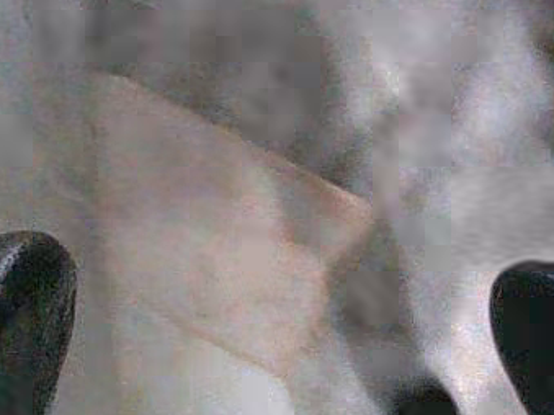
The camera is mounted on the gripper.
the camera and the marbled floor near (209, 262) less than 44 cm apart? nope
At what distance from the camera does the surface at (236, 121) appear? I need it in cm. Its depth is about 71.4 cm.
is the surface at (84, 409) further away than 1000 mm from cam nope
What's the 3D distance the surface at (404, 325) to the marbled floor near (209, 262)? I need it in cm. roughly 20.4 cm
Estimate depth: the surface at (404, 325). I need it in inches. The camera is 26.0 in from the surface at (404, 325).
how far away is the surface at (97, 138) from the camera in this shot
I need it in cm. Somewhere near 69.9 cm.
